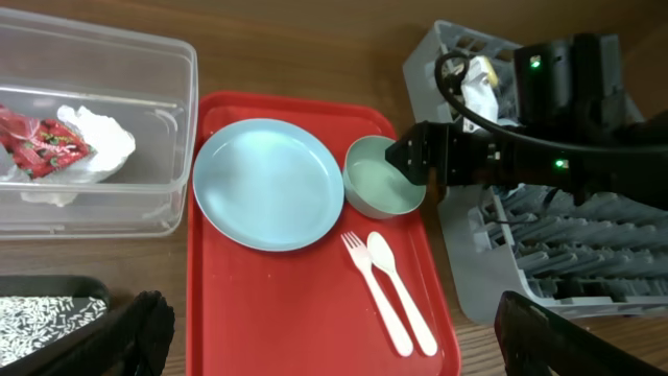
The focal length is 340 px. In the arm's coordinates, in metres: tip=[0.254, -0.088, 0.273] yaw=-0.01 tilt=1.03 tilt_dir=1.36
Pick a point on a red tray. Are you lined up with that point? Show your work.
Red tray: at (284, 318)
Spot straight below the gripper: (235, 364)
Error right in the picture ≈ 0.046 m
Error up in the picture ≈ 0.046 m
Picture right, in the arm's axes = (cos(yaw), sin(yaw)) = (cos(-0.01), sin(-0.01)) = (1.000, -0.010)
Picture up, in the arm's axes = (-sin(yaw), cos(yaw)) = (0.010, 1.000)
Move = error right × picture right + error up × picture up = 0.046 × (1.000, -0.010) + 0.046 × (0.010, 1.000) = (0.046, 0.046) m
Target = tip + move = (0.254, -0.088) + (0.046, 0.046) = (0.300, -0.042) m
Distance to move = √(0.046² + 0.046²) = 0.065 m
Lined up (within 0.02 m)? 0.065 ≥ 0.02, so no
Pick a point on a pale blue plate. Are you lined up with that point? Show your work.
Pale blue plate: at (267, 182)
Spot straight below the gripper: (235, 364)
Error right in the picture ≈ 0.009 m
Error up in the picture ≈ 0.208 m
Picture right, in the arm's axes = (cos(yaw), sin(yaw)) = (cos(-0.01), sin(-0.01)) = (1.000, -0.010)
Picture up, in the arm's axes = (-sin(yaw), cos(yaw)) = (0.010, 1.000)
Move = error right × picture right + error up × picture up = 0.009 × (1.000, -0.010) + 0.208 × (0.010, 1.000) = (0.011, 0.208) m
Target = tip + move = (0.254, -0.088) + (0.011, 0.208) = (0.265, 0.120) m
Distance to move = √(0.011² + 0.208²) = 0.208 m
Lined up (within 0.02 m)? 0.208 ≥ 0.02, so no
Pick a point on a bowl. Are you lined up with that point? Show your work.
Bowl: at (383, 196)
Spot straight below the gripper: (235, 364)
Error right in the picture ≈ 0.172 m
Error up in the picture ≈ 0.218 m
Picture right, in the arm's axes = (cos(yaw), sin(yaw)) = (cos(-0.01), sin(-0.01)) = (1.000, -0.010)
Picture up, in the arm's axes = (-sin(yaw), cos(yaw)) = (0.010, 1.000)
Move = error right × picture right + error up × picture up = 0.172 × (1.000, -0.010) + 0.218 × (0.010, 1.000) = (0.174, 0.216) m
Target = tip + move = (0.254, -0.088) + (0.174, 0.216) = (0.428, 0.128) m
Distance to move = √(0.174² + 0.216²) = 0.277 m
Lined up (within 0.02 m)? 0.277 ≥ 0.02, so no
